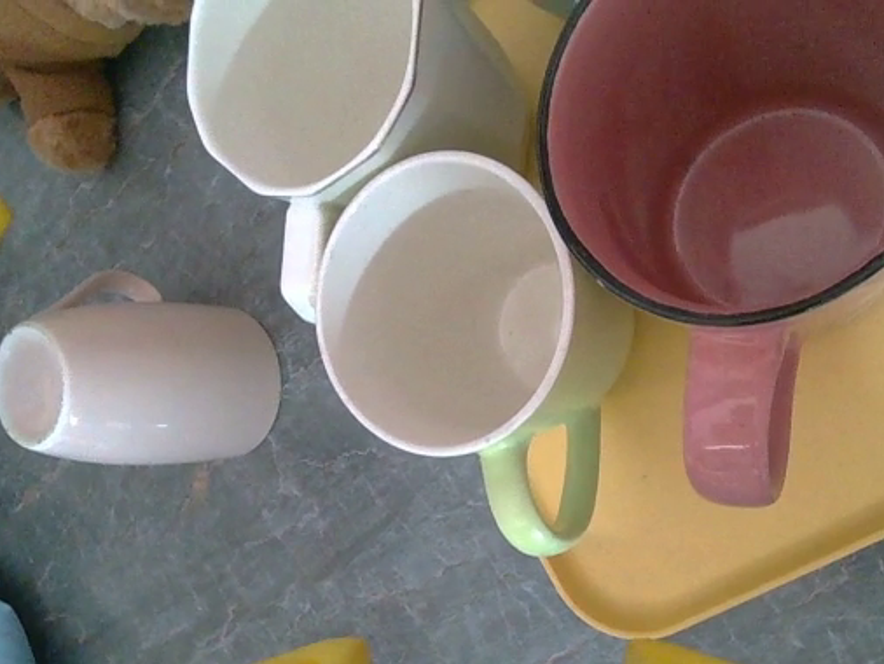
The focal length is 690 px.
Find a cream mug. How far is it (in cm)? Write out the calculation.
Location: (311, 95)
Endpoints: (233, 173), (491, 37)
Size in the image = √((491 - 233)² + (173 - 37)²) = 292 px
Actual size ≈ 9.0 cm
Depth = focal length · actual size / size in the image = 690 · 9.0 / 292 = 21.3 cm
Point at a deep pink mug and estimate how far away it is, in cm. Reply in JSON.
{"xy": [752, 158], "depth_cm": 22.8}
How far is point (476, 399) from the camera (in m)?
0.244
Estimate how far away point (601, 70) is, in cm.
16.1
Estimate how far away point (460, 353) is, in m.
0.256
